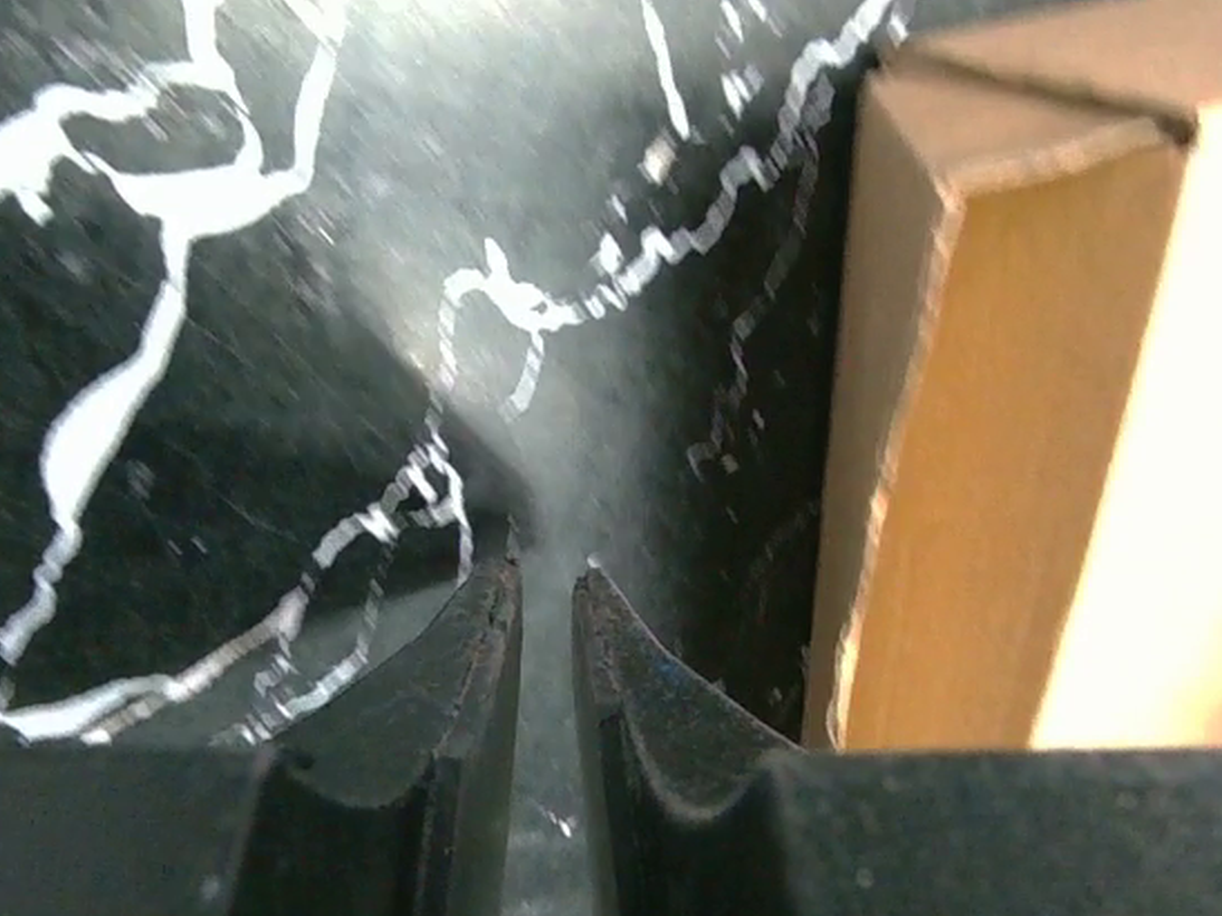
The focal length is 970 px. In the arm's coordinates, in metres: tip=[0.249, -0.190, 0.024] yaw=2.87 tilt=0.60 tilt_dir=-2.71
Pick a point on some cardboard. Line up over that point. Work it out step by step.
Cardboard: at (1189, 193)
Where the gripper would land: (513, 554)
Offset right in the image ≈ 0.061 m
Offset up in the image ≈ 0.063 m
Image right, in the arm's axes = (cos(yaw), sin(yaw)) = (cos(2.87), sin(2.87)) = (-0.963, 0.268)
Image up, in the arm's axes = (-sin(yaw), cos(yaw)) = (-0.268, -0.963)
Move = offset right × image right + offset up × image up = 0.061 × (-0.963, 0.268) + 0.063 × (-0.268, -0.963) = (-0.076, -0.044) m
Goal = tip + move = (0.249, -0.190) + (-0.076, -0.044) = (0.173, -0.234) m
Length of the move = √((-0.076)² + (-0.044)²) = 0.088 m
Lined up already (within 0.02 m)? 0.088 ≥ 0.02, so no
